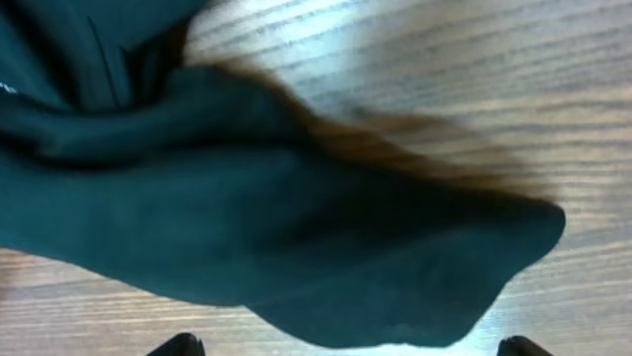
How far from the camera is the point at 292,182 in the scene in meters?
0.198

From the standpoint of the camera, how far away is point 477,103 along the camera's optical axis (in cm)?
19.9

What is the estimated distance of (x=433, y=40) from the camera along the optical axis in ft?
0.630

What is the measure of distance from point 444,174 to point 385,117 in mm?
40

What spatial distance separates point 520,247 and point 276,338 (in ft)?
0.509

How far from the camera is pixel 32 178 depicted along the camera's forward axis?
7.88 inches

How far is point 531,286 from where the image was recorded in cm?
23.3

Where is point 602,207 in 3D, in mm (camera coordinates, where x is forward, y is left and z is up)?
(207, -135, -14)

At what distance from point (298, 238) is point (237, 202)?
0.031m

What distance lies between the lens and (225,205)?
7.76 inches

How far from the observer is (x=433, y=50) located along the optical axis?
19.4cm

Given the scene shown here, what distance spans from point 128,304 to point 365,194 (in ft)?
0.580

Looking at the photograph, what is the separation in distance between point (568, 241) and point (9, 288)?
1.094 feet

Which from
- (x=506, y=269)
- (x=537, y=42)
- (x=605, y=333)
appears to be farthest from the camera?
(x=605, y=333)

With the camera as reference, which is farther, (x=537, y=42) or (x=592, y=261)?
(x=592, y=261)

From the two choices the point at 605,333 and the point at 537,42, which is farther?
the point at 605,333

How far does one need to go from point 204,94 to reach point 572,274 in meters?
0.199

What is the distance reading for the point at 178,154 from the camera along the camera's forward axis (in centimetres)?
19.6

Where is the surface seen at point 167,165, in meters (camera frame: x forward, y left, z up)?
(0.194, 0.060, 0.005)

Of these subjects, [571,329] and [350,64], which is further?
[571,329]

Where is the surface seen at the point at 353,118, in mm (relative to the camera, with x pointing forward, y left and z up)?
(213, -18, 27)

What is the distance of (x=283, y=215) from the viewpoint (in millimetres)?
201

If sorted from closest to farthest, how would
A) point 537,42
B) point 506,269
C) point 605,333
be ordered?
point 537,42
point 506,269
point 605,333
